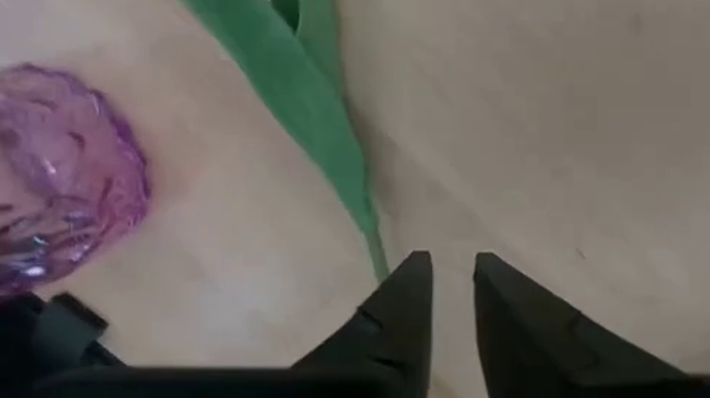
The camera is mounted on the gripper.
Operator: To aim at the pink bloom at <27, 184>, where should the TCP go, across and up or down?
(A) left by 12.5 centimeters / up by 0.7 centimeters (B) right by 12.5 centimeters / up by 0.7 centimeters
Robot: (A)
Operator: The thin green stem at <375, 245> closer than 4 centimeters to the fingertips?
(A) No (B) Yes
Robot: (A)
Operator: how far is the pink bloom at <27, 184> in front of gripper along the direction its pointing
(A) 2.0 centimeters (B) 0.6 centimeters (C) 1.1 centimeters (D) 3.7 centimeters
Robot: (D)
